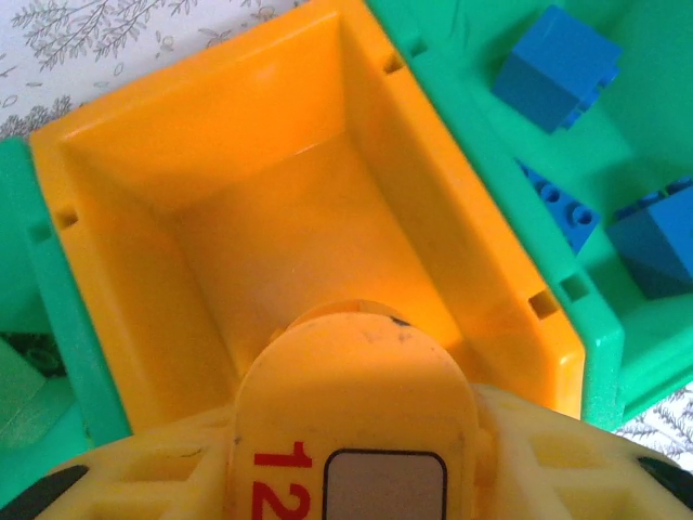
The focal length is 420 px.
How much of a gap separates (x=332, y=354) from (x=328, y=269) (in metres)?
0.133

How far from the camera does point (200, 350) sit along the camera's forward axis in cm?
16.2

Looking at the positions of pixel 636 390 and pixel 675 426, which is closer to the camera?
pixel 636 390

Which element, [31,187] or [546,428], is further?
[31,187]

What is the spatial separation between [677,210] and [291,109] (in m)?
0.162

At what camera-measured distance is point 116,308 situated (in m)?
0.121

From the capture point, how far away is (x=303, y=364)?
0.218 feet

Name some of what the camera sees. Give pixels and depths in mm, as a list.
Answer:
- orange-yellow lego (353, 379): 66 mm

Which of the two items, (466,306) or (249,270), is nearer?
(466,306)

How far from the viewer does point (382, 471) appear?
0.213 feet

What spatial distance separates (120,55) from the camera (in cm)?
22.9

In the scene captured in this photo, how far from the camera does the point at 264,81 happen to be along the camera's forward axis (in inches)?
6.03

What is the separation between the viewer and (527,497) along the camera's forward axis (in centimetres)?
5.4

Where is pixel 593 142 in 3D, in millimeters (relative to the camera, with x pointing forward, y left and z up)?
(208, -121, 59)

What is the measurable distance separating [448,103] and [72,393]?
0.637ft

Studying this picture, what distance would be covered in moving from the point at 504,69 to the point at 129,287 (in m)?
0.184

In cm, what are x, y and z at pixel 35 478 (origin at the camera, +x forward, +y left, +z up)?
(18.5, 13.9, -9.6)

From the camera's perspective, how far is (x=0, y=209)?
5.72 inches
